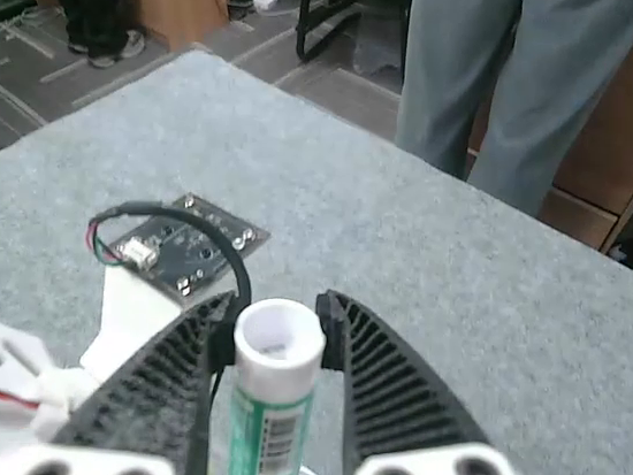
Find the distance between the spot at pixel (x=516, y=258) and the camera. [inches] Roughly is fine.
19 in or so.
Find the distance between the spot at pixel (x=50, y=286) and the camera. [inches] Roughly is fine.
19 in or so.
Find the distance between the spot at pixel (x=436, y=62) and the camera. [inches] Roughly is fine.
31 in or so.
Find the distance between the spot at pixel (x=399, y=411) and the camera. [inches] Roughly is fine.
4 in or so.
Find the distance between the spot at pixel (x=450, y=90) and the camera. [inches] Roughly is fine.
32 in or so.
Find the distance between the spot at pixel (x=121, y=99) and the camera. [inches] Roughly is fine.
26 in or so.
